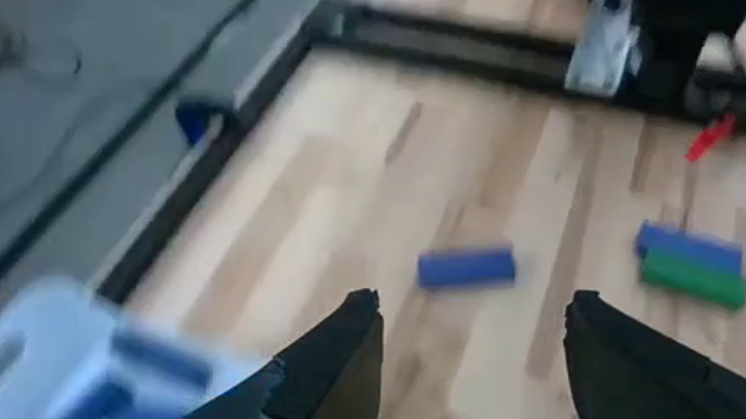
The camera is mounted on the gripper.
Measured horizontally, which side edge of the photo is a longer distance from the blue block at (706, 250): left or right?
left
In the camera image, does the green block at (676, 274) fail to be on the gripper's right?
no
